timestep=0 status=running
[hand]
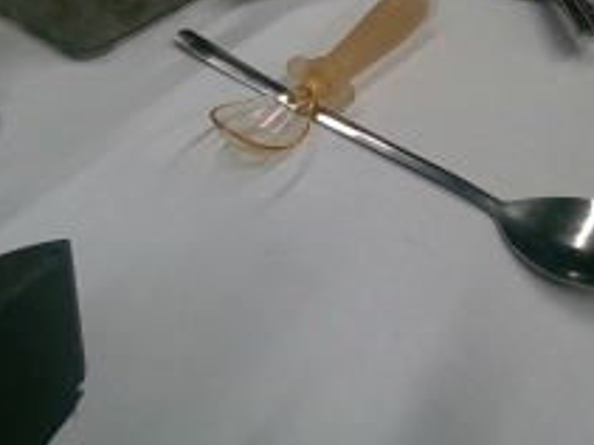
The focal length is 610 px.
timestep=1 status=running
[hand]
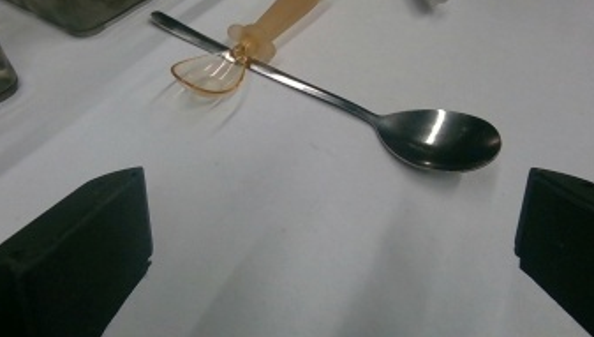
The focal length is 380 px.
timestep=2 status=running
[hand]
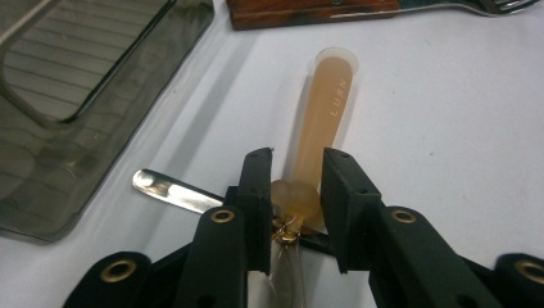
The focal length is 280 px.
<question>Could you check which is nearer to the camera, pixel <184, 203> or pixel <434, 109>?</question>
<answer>Going with pixel <184, 203>.</answer>
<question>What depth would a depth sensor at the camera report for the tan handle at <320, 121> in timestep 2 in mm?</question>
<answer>110mm or so.</answer>
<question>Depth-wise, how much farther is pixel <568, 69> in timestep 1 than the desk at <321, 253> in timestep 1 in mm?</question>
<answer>Around 83mm deeper.</answer>
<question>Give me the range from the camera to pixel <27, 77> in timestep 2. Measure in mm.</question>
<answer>Estimated at 150mm.</answer>
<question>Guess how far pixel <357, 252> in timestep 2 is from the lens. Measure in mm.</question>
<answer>Close to 71mm.</answer>
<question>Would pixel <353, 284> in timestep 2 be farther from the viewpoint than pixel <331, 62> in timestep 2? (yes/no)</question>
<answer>no</answer>
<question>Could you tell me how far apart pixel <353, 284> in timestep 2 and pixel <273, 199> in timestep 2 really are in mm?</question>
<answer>Straight line: 44mm.</answer>
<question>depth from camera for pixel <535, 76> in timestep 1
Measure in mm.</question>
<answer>It's roughly 216mm from the lens.</answer>
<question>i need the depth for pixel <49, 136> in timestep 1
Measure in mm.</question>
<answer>Looks like 156mm.</answer>
